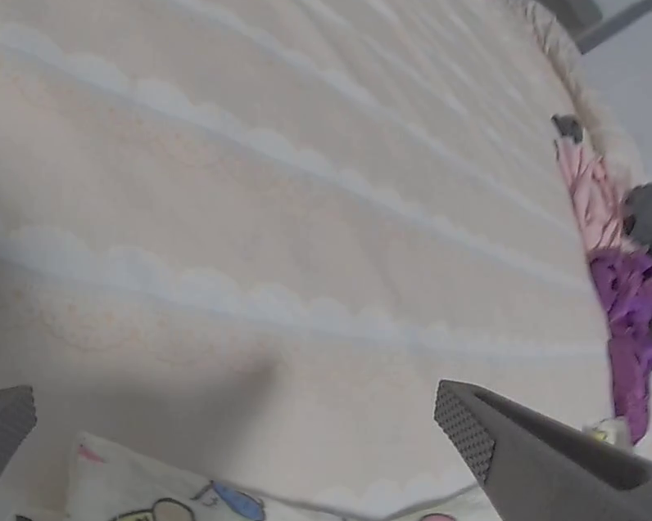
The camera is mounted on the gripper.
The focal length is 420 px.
**Question:** Checking: how far is the point at (124, 450) from my camera right now? A rough figure will do.
**Answer:** 11 cm.

**Question:** Checking: how far is the point at (93, 64) from my camera right now? A rough figure will do.
**Answer:** 14 cm.

**Question:** Checking: how far is the point at (436, 98) from my camera right now? A rough figure will do.
**Answer:** 37 cm.

**Question:** Checking: how far is the point at (2, 69) from my camera right now? A rough figure will do.
**Answer:** 11 cm.

**Question:** Checking: how far is the point at (499, 297) from my camera right now? A rough figure will do.
**Answer:** 32 cm.

**Question:** Checking: how far is the point at (575, 6) from my camera right now? A rough figure will do.
**Answer:** 138 cm.

**Question:** What is the depth value of the point at (51, 29)? A rough figure will do.
**Answer:** 13 cm.

**Question:** dist the point at (124, 450) to the point at (436, 98)? A rough figure will do.
**Answer:** 37 cm.

